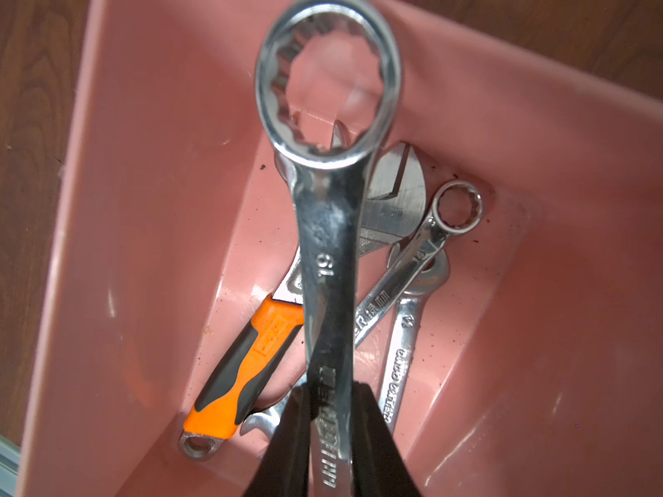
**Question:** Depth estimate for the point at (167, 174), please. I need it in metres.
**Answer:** approximately 0.093m

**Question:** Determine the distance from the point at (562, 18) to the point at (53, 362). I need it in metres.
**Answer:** approximately 0.216m

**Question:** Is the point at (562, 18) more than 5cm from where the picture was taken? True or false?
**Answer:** true

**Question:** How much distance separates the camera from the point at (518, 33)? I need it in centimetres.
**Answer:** approximately 11.7cm

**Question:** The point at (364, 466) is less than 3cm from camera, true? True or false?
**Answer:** false

